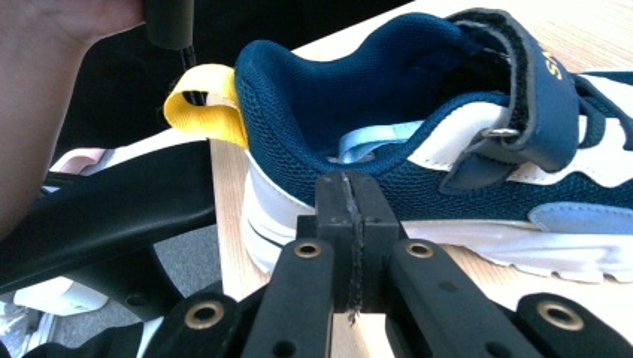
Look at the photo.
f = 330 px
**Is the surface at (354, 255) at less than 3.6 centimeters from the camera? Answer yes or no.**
no

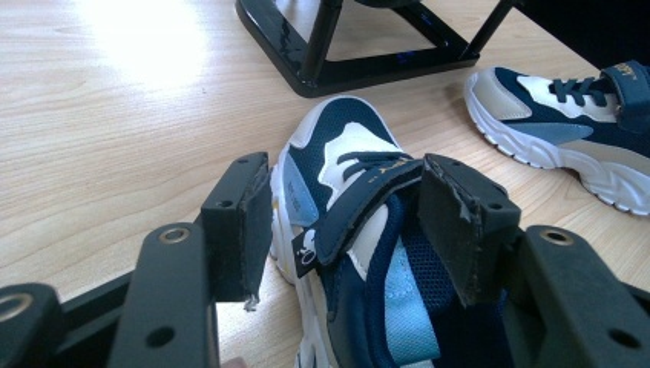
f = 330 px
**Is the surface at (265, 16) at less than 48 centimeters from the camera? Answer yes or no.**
yes

